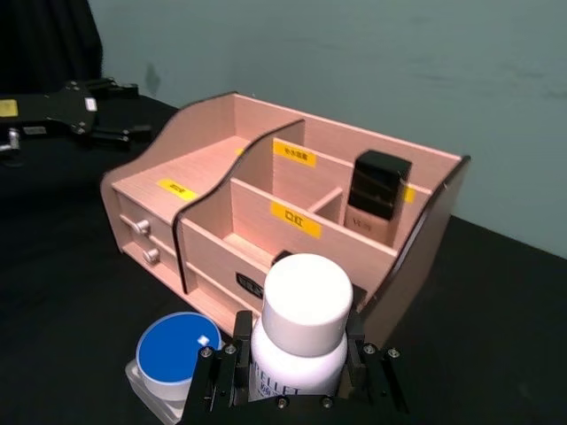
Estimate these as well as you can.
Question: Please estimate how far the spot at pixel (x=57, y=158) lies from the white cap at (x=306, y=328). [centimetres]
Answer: Just about 59.8 centimetres.

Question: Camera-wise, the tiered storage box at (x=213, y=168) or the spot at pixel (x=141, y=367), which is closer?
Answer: The closer one is the spot at pixel (x=141, y=367).

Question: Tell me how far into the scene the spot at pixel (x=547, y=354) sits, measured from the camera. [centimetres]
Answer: 29.2 centimetres or so.

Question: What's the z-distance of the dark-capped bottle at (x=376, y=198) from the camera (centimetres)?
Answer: It's about 25.9 centimetres away.

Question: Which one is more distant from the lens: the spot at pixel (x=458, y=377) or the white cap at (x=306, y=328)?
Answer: My answer is the spot at pixel (x=458, y=377).

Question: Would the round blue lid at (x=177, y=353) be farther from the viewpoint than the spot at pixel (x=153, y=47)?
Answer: no

